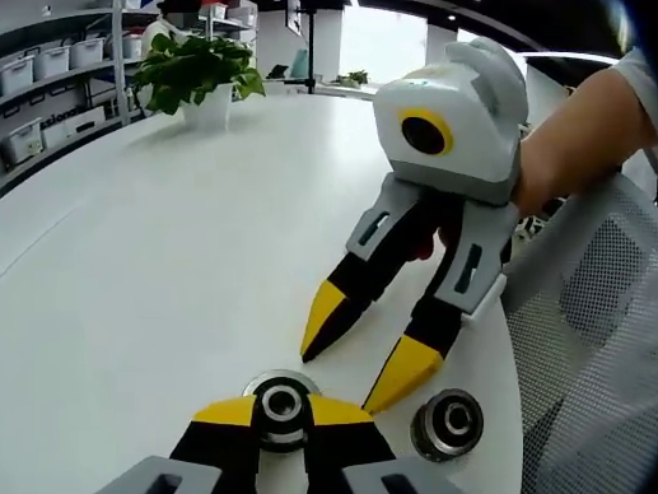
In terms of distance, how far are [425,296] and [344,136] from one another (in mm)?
562

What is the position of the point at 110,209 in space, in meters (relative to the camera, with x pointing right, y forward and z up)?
(-0.294, 0.278, 0.061)

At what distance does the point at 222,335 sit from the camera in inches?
6.34

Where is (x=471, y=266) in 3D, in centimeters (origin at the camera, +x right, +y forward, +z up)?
(7.2, 12.3, -0.8)

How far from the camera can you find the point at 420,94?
0.337 feet

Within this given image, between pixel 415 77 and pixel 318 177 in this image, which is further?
pixel 318 177

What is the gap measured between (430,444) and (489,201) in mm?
130

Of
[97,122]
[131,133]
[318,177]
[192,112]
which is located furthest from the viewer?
[97,122]

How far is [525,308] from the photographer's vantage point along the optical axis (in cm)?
21.2

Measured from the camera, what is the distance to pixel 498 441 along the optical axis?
116mm

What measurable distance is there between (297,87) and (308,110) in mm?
1105

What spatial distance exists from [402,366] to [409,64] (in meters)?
5.278

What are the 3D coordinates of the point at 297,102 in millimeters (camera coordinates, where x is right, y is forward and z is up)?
(-127, 1117, 671)

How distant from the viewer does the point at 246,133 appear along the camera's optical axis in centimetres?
58.3

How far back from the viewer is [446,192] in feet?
0.479

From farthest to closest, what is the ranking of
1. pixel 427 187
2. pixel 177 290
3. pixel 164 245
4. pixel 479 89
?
pixel 164 245, pixel 177 290, pixel 427 187, pixel 479 89

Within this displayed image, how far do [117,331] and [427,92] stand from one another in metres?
0.239

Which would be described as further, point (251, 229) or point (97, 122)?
point (97, 122)

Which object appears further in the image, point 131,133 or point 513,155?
point 131,133

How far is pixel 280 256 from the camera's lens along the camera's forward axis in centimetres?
23.2

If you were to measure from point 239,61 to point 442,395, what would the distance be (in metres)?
0.759

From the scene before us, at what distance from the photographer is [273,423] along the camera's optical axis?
10.4cm

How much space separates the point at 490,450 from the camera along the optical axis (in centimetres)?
11.1
